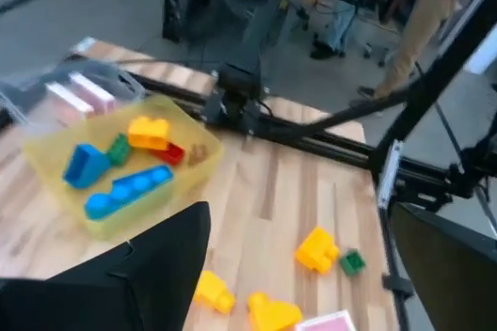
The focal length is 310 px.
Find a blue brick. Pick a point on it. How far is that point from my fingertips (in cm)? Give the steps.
Where the fingertips would meet: at (305, 217), depth ≈ 11.0 cm
Blue brick: at (131, 186), depth ≈ 46.1 cm
Ahead = object depth - fingertip depth = 46.1 - 11.0 = 35.1 cm
Right of the fingertips ≈ -23.1 cm
Down from the fingertips ≈ 1.4 cm
Straight-line distance = sqrt(ahead^2 + right^2 + down^2) = sqrt(35.1^2 + (-23.1)^2 + 1.4^2) = 42.0 cm
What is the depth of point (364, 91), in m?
2.758
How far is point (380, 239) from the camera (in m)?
0.610
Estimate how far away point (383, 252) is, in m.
0.589
